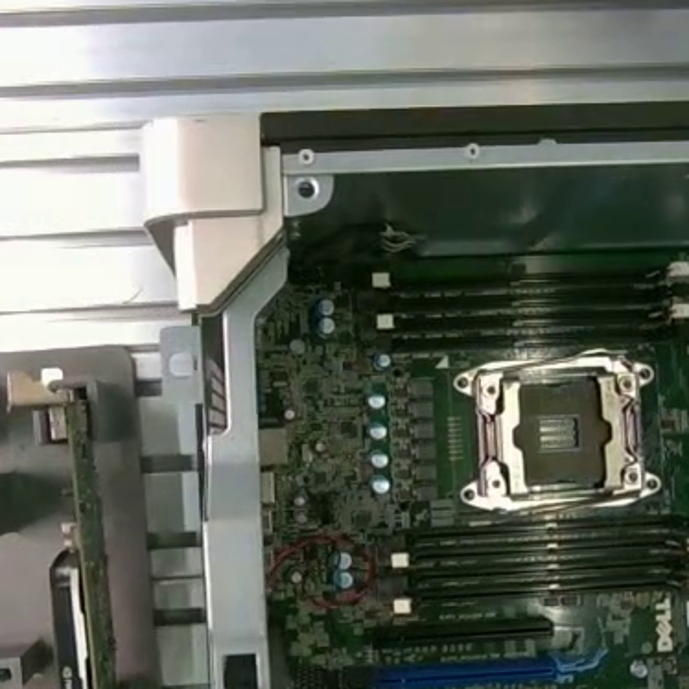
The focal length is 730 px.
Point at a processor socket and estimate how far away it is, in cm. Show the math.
Pixel: (559, 419)
Opposite edges: (477, 436), (639, 425)
Apparent span = sqrt((639 - 477)^2 + (436 - 425)^2) = 162 px
True span: about 8.2 cm
Distance = focal length * true span / apparent span = 730 * 8.2 / 162 = 37.0 cm
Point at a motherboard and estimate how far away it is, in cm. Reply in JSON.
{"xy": [509, 446], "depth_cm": 35.6}
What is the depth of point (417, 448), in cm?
35.8
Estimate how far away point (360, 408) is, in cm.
36.1
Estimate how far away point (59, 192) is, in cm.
38.1
